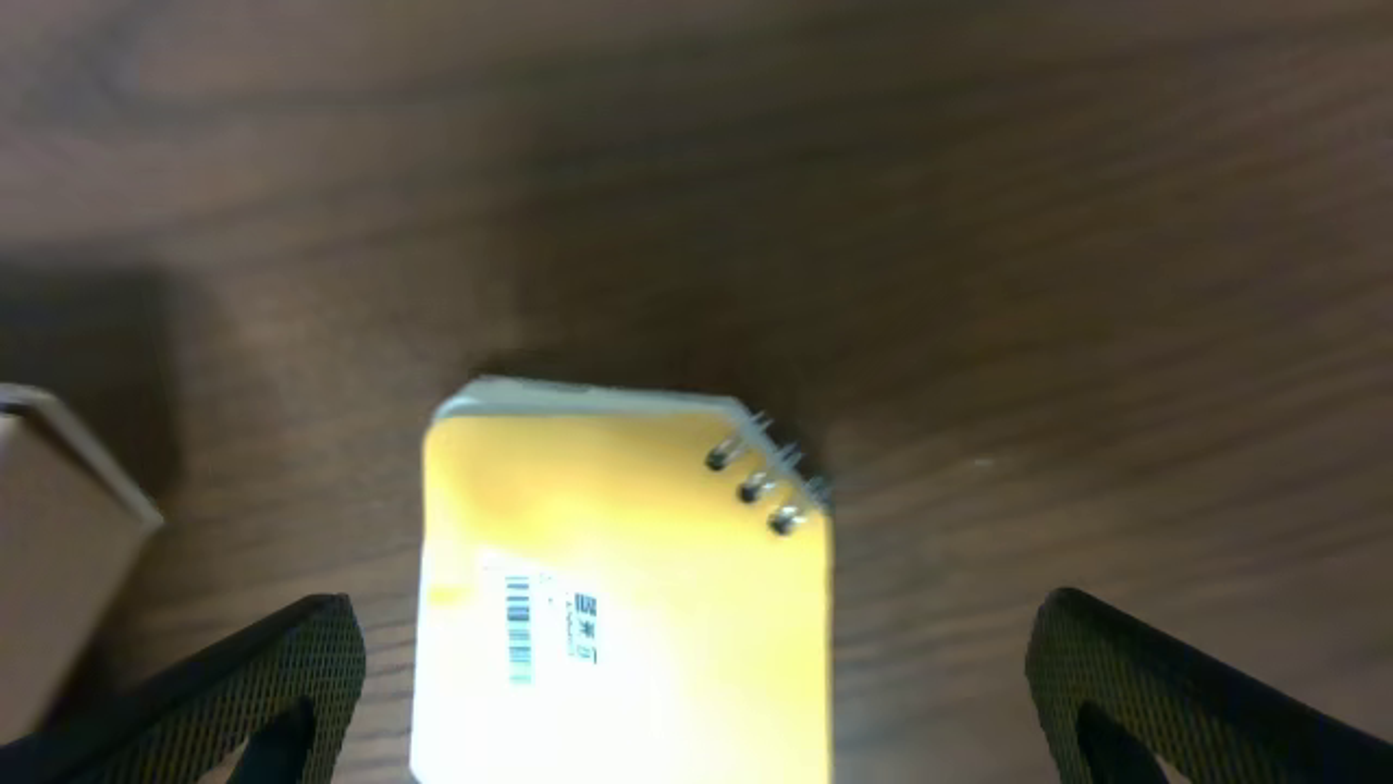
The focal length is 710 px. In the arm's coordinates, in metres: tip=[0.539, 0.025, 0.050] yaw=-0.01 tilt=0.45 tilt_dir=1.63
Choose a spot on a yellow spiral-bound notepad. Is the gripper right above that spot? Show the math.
Yellow spiral-bound notepad: pixel (625, 613)
Spot straight below the gripper: (696, 580)
Error right in the picture ≈ -0.013 m
Error up in the picture ≈ -0.006 m
Picture right, in the arm's axes = (cos(yaw), sin(yaw)) = (cos(-0.01), sin(-0.01)) = (1.000, -0.010)
Picture up, in the arm's axes = (-sin(yaw), cos(yaw)) = (0.010, 1.000)
Move = error right · picture right + error up · picture up = -0.013 · (1.000, -0.010) + (-0.006) · (0.010, 1.000) = (-0.013, -0.006) m
Target = tip + move = (0.539, 0.025) + (-0.013, -0.006) = (0.526, 0.019) m
Length of the move = √((-0.013)² + (-0.006)²) = 0.014 m
Lined up (within 0.02 m)? 0.014 < 0.02, so yes
